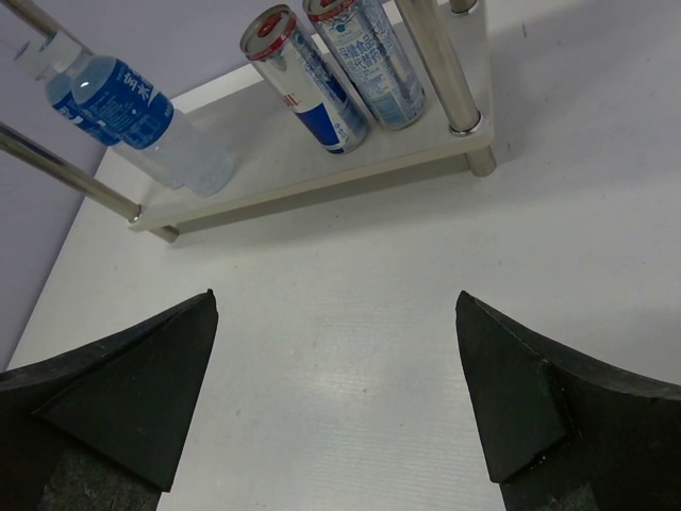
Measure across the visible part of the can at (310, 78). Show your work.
Actual size ≈ 4.6 cm
Endpoints: (283, 98), (327, 67)
Apparent size = √((327 - 283)² + (98 - 67)²) = 54 px
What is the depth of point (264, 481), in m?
0.381
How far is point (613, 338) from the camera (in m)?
0.294
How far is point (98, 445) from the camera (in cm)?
8.1
